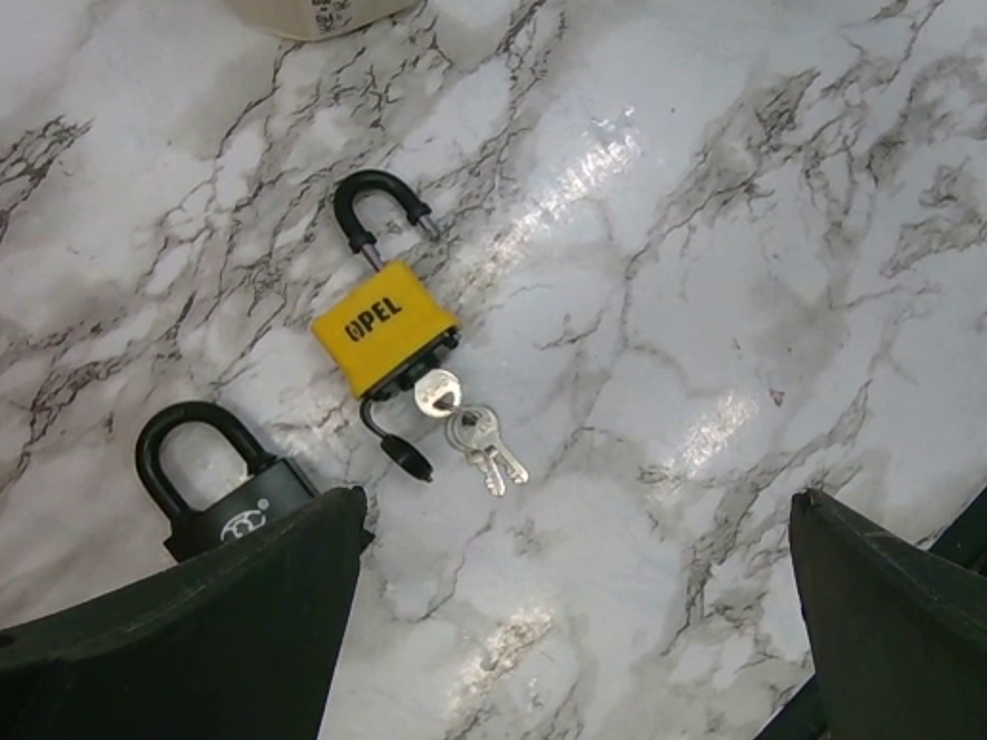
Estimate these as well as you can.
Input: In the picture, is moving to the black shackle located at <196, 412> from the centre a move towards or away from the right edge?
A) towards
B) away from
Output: B) away from
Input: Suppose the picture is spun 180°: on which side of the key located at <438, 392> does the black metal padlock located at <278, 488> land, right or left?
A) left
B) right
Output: B) right
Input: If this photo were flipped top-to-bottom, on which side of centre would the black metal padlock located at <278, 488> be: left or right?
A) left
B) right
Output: A) left
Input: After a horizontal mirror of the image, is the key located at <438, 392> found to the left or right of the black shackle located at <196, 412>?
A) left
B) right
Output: A) left
